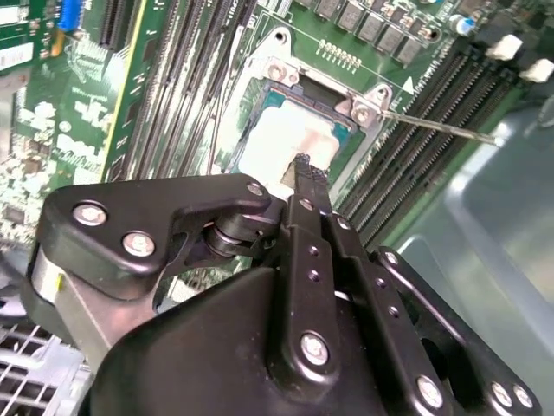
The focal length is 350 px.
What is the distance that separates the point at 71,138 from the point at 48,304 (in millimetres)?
136

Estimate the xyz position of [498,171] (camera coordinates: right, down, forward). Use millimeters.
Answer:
(112, -18, 171)

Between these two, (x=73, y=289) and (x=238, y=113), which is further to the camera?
(x=238, y=113)

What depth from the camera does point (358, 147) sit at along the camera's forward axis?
18.3 centimetres

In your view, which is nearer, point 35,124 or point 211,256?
point 211,256

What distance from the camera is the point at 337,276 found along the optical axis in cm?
10.4

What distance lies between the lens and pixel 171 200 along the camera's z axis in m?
0.09

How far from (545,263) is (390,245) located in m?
0.09

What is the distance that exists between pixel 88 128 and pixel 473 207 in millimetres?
204

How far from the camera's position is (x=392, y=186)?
19.6 centimetres

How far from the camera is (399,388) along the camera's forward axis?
6.4cm

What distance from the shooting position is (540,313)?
0.413 ft

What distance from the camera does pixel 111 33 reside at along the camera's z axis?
0.14 meters

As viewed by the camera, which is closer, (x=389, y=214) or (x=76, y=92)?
(x=76, y=92)

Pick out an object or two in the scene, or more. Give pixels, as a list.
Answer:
- thin lever (441,129)

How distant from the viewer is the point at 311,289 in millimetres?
77

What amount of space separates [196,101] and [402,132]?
4.19 inches

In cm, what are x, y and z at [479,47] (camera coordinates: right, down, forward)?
(8.6, -6.7, 14.3)
